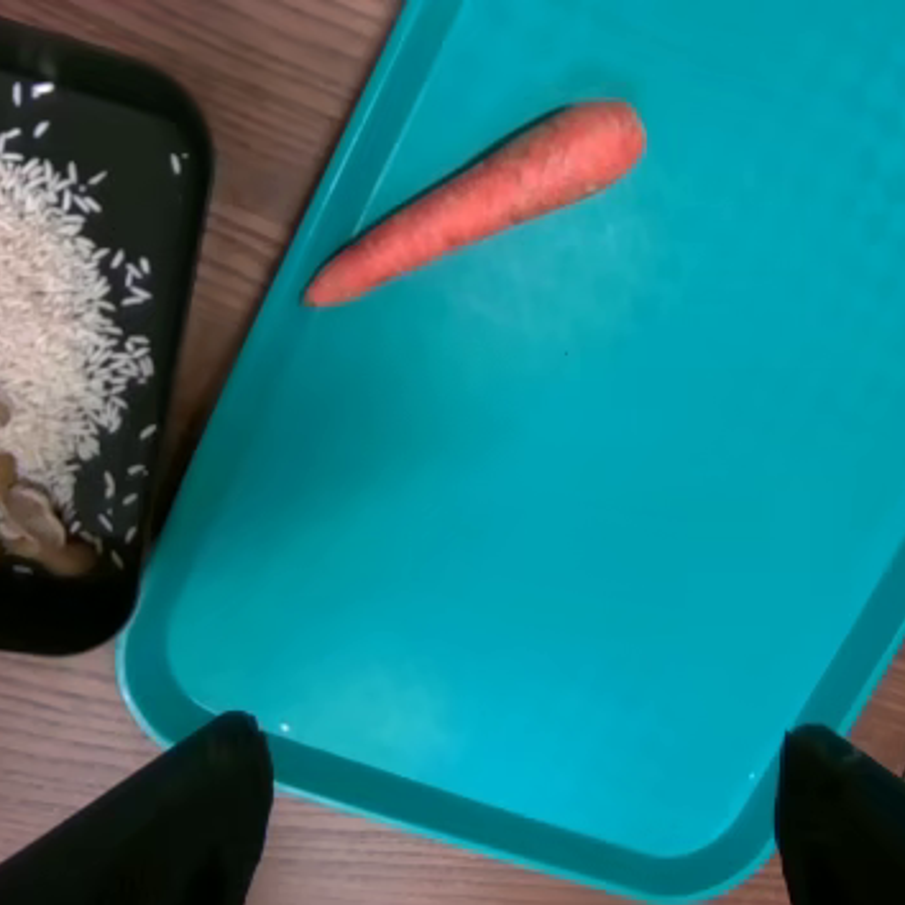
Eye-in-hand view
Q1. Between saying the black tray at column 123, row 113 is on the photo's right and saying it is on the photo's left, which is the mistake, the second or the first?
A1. the first

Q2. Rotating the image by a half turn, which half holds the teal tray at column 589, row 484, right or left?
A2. left

